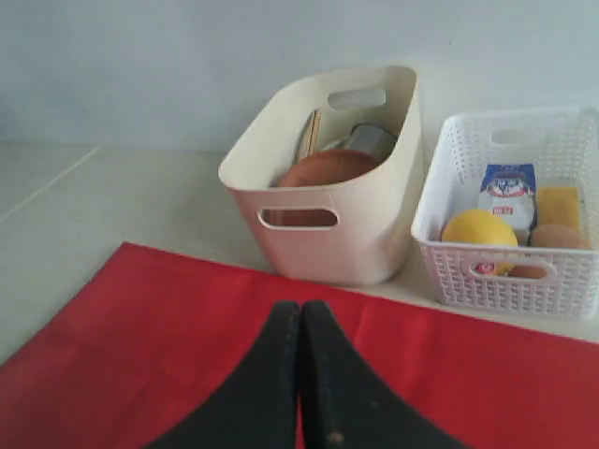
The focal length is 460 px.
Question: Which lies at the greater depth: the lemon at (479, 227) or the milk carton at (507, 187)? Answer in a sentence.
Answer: In this photo, of the lemon at (479, 227) and the milk carton at (507, 187), the more distant one is the milk carton.

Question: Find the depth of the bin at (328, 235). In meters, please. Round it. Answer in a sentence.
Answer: In camera coordinates, the bin at (328, 235) has a depth of 0.43 m.

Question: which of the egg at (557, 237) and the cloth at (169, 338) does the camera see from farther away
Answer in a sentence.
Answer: Between the egg at (557, 237) and the cloth at (169, 338), the one lying at greater depth is the cloth.

